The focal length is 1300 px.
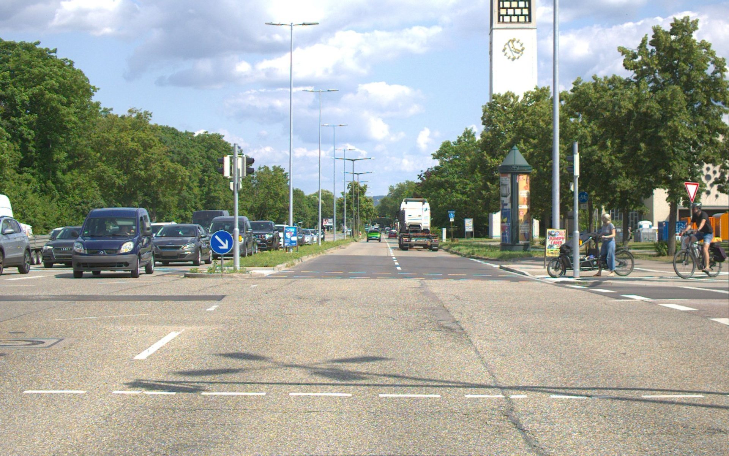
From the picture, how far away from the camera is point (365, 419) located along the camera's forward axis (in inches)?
369

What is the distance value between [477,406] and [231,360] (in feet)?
11.3

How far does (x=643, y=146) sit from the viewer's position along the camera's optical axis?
181ft

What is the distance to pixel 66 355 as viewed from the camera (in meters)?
12.9

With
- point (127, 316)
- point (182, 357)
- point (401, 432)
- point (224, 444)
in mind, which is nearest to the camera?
point (224, 444)

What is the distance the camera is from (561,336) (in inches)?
599

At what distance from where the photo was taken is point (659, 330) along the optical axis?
52.4 feet

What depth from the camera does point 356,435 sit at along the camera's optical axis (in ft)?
28.6

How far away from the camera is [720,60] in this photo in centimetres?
5356

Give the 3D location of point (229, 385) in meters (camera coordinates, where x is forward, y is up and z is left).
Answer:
(11.01, -1.37, 1.12)

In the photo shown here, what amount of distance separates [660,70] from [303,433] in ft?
157

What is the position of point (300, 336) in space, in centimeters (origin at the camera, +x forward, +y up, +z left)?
(1510, -130, 72)

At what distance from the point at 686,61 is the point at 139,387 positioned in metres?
48.4

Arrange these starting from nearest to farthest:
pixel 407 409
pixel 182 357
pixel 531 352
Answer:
pixel 407 409
pixel 182 357
pixel 531 352

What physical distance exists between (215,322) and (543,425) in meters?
8.02

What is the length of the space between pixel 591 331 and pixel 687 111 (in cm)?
3772

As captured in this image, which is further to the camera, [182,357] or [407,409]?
[182,357]

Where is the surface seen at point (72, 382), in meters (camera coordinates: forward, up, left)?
(11.08, -1.35, 2.47)

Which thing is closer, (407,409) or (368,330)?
(407,409)

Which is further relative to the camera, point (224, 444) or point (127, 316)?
point (127, 316)

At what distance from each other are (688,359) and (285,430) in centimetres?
561

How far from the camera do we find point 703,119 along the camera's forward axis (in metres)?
53.2

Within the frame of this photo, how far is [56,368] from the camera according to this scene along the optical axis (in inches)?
473
